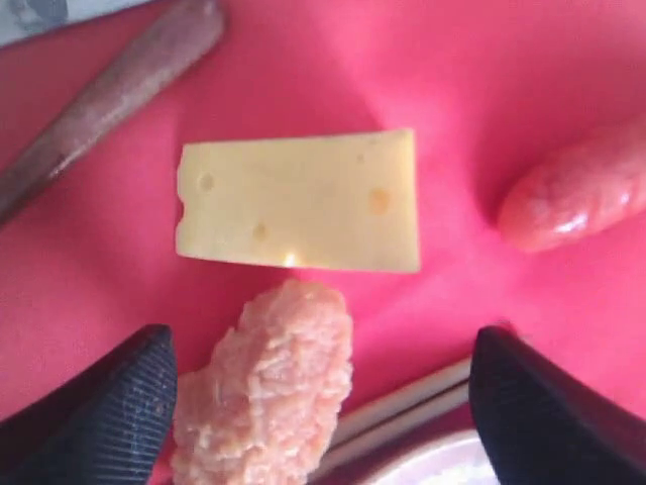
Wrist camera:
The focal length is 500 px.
nearer item, the sausage located at column 575, row 197 vs the point at column 603, row 79: sausage located at column 575, row 197
Distance (the cheese wedge located at column 298, row 202, the chopsticks located at column 404, row 409) (inches): 2.9
z offset the point at column 534, row 90 from the spoon handle located at column 112, row 91 (inches): 1.3
nearer of the chopsticks located at column 404, row 409 and the cheese wedge located at column 298, row 202: cheese wedge
